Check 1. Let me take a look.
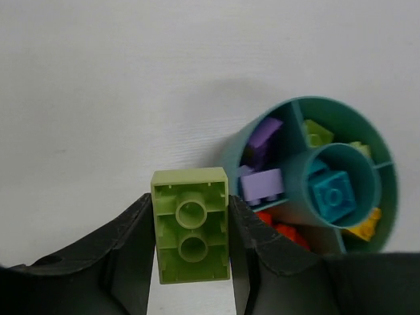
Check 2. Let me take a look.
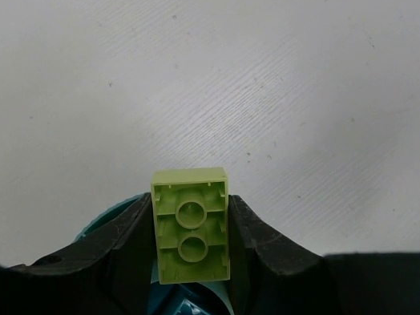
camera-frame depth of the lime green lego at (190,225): 13.1 centimetres
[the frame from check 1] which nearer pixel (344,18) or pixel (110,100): pixel (110,100)
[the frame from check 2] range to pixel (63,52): 28.4 centimetres
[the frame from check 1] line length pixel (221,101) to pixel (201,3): 11.2 centimetres
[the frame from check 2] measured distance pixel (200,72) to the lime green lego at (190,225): 18.9 centimetres
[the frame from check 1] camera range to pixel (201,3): 34.6 centimetres
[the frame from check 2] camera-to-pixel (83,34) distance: 28.7 centimetres
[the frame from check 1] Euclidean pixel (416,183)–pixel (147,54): 35.2 centimetres
